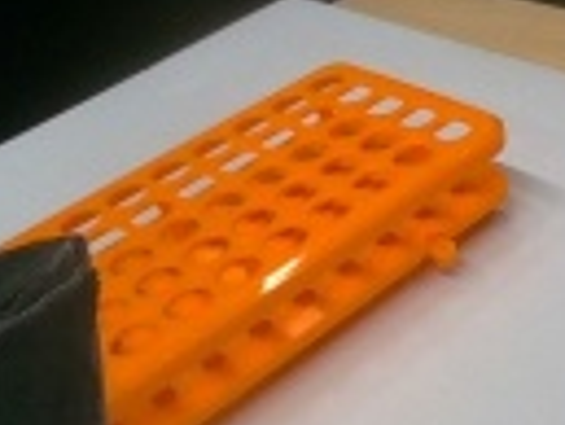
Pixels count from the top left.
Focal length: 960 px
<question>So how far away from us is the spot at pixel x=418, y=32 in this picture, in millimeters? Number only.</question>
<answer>601</answer>
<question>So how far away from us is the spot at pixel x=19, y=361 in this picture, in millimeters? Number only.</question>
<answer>78</answer>
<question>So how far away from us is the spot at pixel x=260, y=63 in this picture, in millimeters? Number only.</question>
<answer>624</answer>
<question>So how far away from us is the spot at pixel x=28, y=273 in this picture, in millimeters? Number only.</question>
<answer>83</answer>
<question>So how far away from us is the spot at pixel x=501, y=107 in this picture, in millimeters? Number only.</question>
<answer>501</answer>
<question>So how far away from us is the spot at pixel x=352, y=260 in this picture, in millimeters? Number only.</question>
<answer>389</answer>
